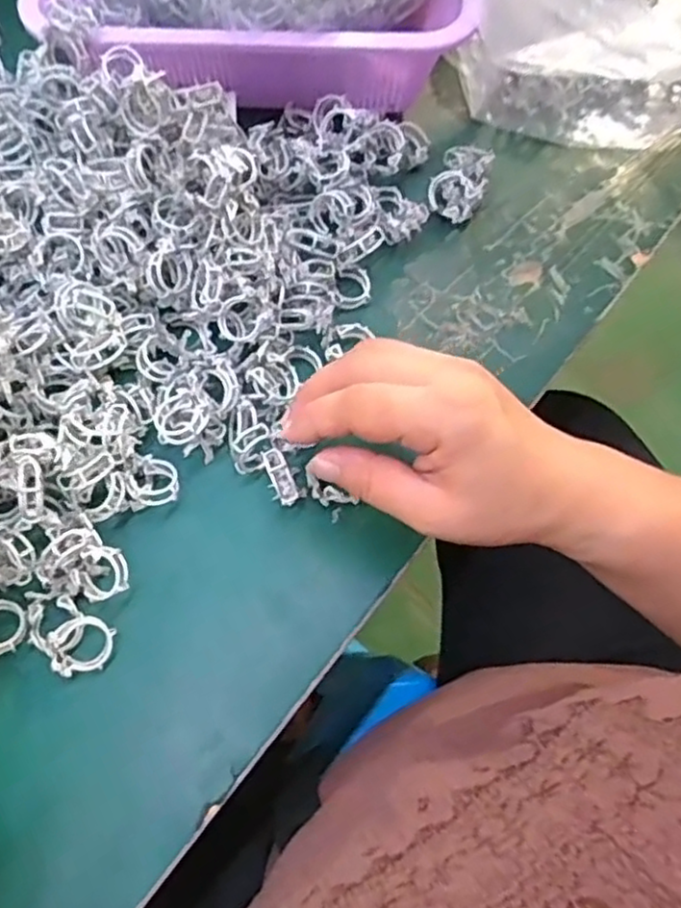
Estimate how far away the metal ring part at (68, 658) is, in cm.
31.6
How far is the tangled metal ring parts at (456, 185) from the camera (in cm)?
40.8
